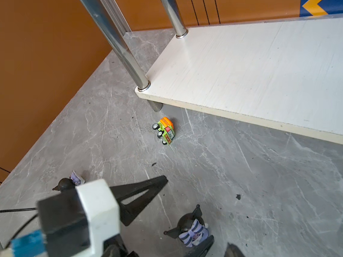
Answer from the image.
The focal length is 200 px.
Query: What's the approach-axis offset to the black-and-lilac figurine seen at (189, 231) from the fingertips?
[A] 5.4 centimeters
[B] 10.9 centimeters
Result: [B]
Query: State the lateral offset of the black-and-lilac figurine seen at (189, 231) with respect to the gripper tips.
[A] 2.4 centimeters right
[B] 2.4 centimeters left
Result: [A]
